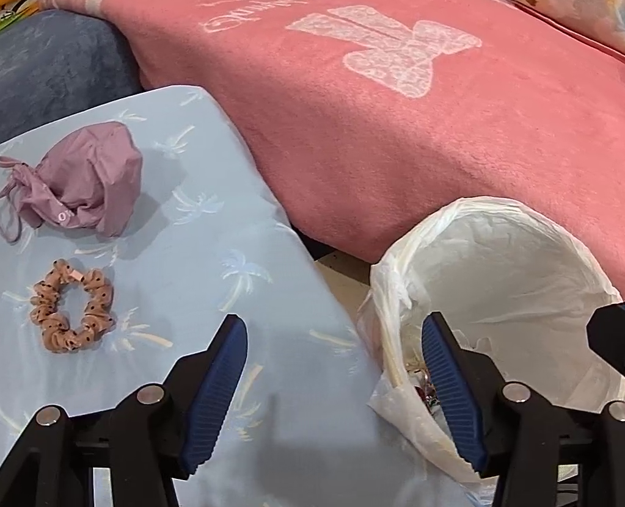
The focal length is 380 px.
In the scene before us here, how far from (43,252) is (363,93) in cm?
34.8

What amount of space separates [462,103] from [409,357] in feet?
1.03

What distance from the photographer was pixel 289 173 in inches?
19.02

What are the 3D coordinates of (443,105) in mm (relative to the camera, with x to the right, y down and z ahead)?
(140, -157, 361)

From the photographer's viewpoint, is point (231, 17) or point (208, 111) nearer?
point (208, 111)

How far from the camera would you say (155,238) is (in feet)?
0.95

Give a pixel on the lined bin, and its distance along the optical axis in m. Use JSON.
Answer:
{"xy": [504, 252], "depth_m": 0.354}

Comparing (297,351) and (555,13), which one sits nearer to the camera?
(297,351)

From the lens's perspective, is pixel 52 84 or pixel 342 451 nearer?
pixel 342 451

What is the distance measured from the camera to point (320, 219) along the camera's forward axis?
1.606 feet

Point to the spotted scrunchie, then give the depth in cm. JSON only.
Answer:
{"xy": [73, 315], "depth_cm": 24.2}

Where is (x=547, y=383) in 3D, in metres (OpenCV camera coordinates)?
(0.256, 0.151, 0.341)

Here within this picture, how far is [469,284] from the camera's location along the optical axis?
0.40 metres

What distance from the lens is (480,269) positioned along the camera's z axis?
38.0 centimetres

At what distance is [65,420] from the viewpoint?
6.7cm

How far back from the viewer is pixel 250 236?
0.977 feet

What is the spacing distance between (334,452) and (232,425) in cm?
6.5

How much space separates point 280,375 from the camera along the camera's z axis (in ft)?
0.78

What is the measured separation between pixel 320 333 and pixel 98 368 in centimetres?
16.1
